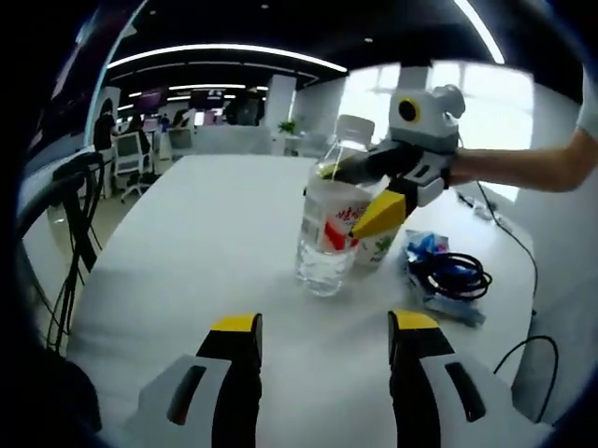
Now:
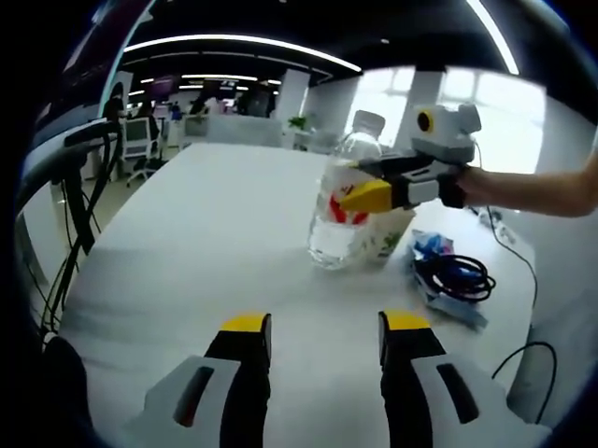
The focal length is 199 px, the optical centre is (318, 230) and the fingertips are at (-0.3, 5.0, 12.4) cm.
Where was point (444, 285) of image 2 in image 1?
[439, 285]
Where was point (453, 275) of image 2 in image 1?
[448, 274]
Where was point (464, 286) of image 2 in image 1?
[460, 284]
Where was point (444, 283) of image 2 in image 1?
[439, 283]
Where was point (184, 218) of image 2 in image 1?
[178, 235]
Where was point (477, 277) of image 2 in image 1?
[473, 274]
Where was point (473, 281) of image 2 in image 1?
[469, 279]
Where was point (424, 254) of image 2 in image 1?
[418, 254]
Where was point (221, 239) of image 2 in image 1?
[215, 254]
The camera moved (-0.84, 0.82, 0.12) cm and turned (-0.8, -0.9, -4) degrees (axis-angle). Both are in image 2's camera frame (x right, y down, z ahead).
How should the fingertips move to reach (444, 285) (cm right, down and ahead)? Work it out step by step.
Same point in image 1: (439, 285)
Lens distortion: too large to triangulate
Estimated depth ≈ 21.3 cm
Right of the camera ≈ 16.3 cm
Down from the camera ≈ 7.1 cm
From the fingertips = (right, down, depth) - fingertips = (16.3, 7.1, 21.3) - (-0.3, 5.0, 12.4) = (16.6, 2.1, 8.9) cm
Between the fingers? no
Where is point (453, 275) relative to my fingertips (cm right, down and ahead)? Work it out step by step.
Same point in image 1: (448, 274)
Lens distortion: too large to triangulate
Estimated depth ≈ 22.2 cm
Right of the camera ≈ 18.6 cm
Down from the camera ≈ 6.2 cm
From the fingertips = (right, down, depth) - fingertips = (18.6, 6.2, 22.2) - (-0.3, 5.0, 12.4) = (18.9, 1.2, 9.8) cm
Between the fingers? no
